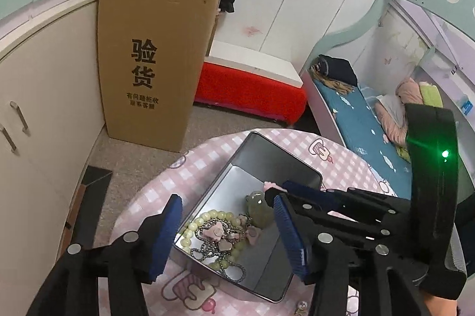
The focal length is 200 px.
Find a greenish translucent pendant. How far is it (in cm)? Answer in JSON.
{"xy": [256, 206], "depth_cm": 21.7}
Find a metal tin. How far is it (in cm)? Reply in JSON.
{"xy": [263, 157], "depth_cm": 23.0}
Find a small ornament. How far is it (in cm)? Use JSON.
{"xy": [301, 308], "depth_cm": 16.2}
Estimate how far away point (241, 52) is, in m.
1.258
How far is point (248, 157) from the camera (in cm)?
24.1
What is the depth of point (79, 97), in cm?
62.3
